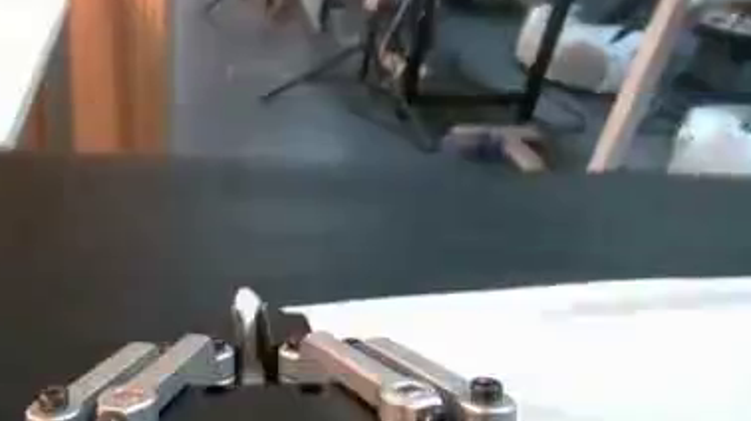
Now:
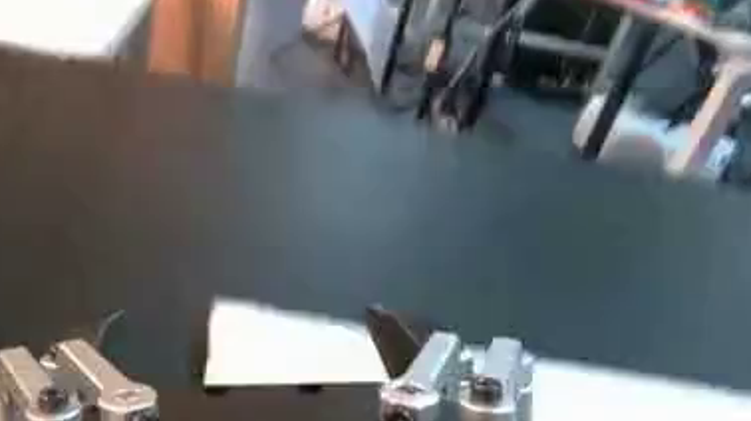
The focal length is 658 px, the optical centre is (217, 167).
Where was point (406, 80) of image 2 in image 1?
[345, 14]
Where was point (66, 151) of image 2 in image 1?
out of view
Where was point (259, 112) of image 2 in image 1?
[216, 199]
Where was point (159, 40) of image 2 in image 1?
[82, 48]
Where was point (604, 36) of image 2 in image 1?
out of view
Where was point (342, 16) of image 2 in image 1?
out of view
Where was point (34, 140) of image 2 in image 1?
out of view
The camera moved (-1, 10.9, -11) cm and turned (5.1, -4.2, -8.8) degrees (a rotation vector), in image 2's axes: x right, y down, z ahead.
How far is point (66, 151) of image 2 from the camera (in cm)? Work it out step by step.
Match in image 1: out of view, so can't triangulate
Depth by eye ≈ 43.1 cm
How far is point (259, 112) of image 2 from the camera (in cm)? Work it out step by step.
Match in image 1: (216, 199)
Lens distortion: small
Corrected for the turn = (216, 199) rotated by (-5.1, 4.2, 8.8) degrees = (255, 261)
Parallax in y = 261 − 112 = 149 px
Pixels from centre = 261 − 167 = 94 px
Depth = (focal length × move down − pixels from centre × move ahead) / parallax = (658 × 10.9 − 94 × (-11)) / 149 = (7172.2 − (-1034)) / 149 = 8206.2 / 149 = 55.1 cm
